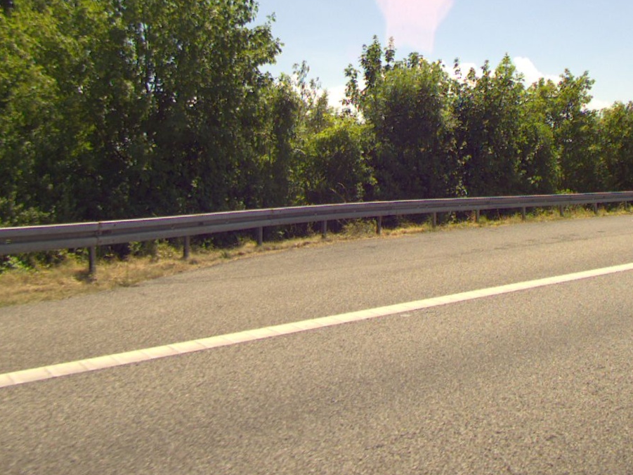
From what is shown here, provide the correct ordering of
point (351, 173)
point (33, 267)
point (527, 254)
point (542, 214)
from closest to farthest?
point (33, 267) < point (527, 254) < point (351, 173) < point (542, 214)

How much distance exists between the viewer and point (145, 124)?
13.9 m

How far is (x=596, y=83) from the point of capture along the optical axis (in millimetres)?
30897

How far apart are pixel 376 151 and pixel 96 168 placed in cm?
925

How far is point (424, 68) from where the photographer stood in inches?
838

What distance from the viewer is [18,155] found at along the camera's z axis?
39.6 ft

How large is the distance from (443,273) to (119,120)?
325 inches

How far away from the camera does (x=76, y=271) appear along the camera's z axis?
31.9 feet

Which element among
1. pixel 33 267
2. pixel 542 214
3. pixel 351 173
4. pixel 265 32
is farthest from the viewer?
pixel 542 214

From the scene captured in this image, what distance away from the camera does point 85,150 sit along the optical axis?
1554cm

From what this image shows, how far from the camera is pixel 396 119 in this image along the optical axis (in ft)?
67.7

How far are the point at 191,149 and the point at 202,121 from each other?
0.71m

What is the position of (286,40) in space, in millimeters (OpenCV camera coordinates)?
(-688, -4286, 15489)

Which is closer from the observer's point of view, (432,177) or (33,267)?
(33,267)

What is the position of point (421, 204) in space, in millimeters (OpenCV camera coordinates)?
(2527, -764, 16699)

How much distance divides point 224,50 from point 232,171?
260 cm

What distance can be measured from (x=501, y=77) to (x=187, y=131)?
40.7 ft

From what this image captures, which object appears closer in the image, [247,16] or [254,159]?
[247,16]

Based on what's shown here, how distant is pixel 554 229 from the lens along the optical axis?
15820 millimetres

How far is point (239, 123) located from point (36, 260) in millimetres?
5479

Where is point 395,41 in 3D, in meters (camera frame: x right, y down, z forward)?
(2.83, -6.69, 24.14)

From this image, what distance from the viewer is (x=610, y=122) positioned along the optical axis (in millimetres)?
30130

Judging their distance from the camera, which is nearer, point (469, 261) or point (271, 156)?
point (469, 261)
